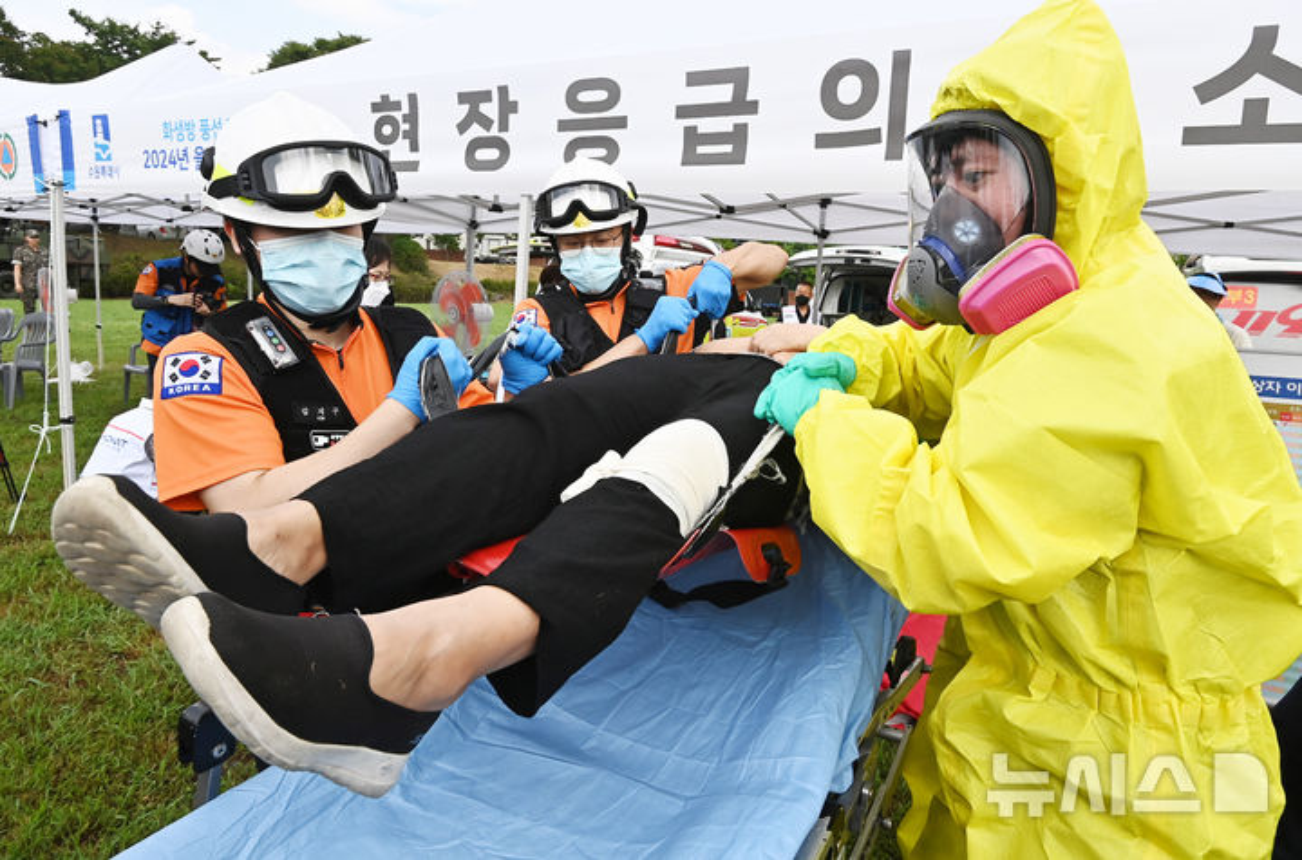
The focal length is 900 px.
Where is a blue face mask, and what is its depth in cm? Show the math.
Position in the image: (313, 270)
Edge pixels: (263, 270), (366, 270)
Span in pixels = 366 - 263 = 103 px
Real span ~ 13.9 cm
Depth = focal length * real span / span in pixels = 900 * 13.9 / 103 = 121.5 cm
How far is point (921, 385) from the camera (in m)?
1.205
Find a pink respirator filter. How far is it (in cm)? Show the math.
Position in the image: (1017, 284)
Edge pixels: (962, 317), (1066, 255)
Span in pixels = sqrt((1066 - 962)**2 + (317 - 255)**2) = 121 px
Real span ~ 10.8 cm
Depth = focal length * real span / span in pixels = 900 * 10.8 / 121 = 80.3 cm
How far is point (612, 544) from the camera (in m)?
0.840
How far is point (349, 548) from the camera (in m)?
0.899
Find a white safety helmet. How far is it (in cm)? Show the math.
Position in the image: (295, 168)
Edge pixels: (205, 154), (396, 185)
Span in pixels = sqrt((396 - 205)**2 + (185 - 154)**2) = 193 px
Real span ~ 25.7 cm
Depth = focal length * real span / span in pixels = 900 * 25.7 / 193 = 119.8 cm
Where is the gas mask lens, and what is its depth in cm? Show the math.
Position in the image: (968, 188)
Edge pixels: (908, 156), (1029, 226)
Span in pixels = sqrt((1029 - 908)**2 + (226 - 156)**2) = 140 px
Real span ~ 13.7 cm
Depth = focal length * real span / span in pixels = 900 * 13.7 / 140 = 88.1 cm
